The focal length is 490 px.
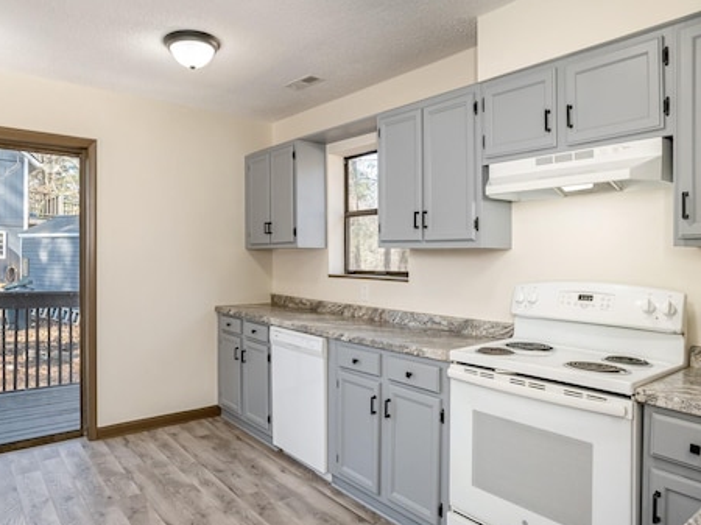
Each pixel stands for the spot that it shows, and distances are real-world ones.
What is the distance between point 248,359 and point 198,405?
0.78 meters

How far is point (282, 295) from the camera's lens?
15.0ft

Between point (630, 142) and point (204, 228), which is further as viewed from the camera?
point (204, 228)

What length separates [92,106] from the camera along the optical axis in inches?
143

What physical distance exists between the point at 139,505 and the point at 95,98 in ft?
9.54

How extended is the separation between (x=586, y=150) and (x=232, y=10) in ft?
6.06

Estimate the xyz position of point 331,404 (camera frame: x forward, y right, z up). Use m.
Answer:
(3.04, -0.13, -0.87)

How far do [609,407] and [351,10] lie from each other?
85.4 inches

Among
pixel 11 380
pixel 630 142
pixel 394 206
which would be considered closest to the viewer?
pixel 630 142

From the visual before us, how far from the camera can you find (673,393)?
5.74 feet

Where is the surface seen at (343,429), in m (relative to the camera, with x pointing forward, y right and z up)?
(2.96, -0.05, -1.00)

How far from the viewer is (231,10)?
8.28 feet

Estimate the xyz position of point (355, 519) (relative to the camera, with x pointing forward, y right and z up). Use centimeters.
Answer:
(270, 2, -139)

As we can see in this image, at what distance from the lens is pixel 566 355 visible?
226 cm

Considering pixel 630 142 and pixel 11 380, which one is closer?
pixel 630 142

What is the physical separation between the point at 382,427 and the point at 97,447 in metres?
2.22

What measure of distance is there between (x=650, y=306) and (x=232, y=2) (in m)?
2.39

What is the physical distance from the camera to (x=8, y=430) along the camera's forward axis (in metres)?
3.49

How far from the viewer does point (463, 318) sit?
3087 millimetres

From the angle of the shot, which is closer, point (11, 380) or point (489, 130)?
point (489, 130)

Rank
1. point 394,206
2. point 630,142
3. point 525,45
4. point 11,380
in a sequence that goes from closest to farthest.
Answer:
point 630,142
point 525,45
point 394,206
point 11,380

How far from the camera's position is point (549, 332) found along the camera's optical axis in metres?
2.56

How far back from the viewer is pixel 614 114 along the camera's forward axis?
2.15m
